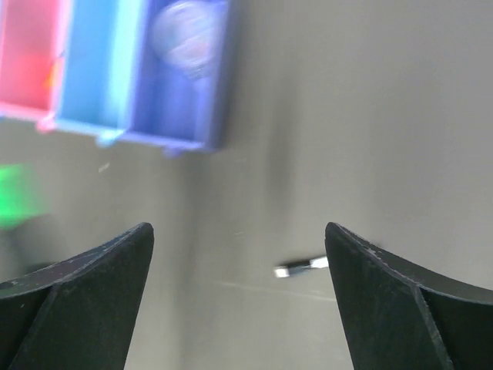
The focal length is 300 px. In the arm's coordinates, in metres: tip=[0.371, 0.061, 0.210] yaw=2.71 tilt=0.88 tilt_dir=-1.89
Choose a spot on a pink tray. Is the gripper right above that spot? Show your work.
Pink tray: pixel (33, 23)
Spot straight below the gripper: (264, 204)
Gap right in the picture ≈ -0.254 m
Gap up in the picture ≈ 0.201 m
Picture right, in the arm's axes = (cos(yaw), sin(yaw)) = (cos(2.71), sin(2.71)) = (-0.908, 0.418)
Picture up, in the arm's axes = (-sin(yaw), cos(yaw)) = (-0.418, -0.908)
Move = gap right * picture right + gap up * picture up = -0.254 * (-0.908, 0.418) + 0.201 * (-0.418, -0.908) = (0.147, -0.289) m
New position = tip + move = (0.371, 0.061) + (0.147, -0.289) = (0.518, -0.228) m
Distance to move = sqrt(0.147^2 + (-0.289)^2) = 0.324 m
Lined up (within 0.02 m)? 0.324 >= 0.02, so no
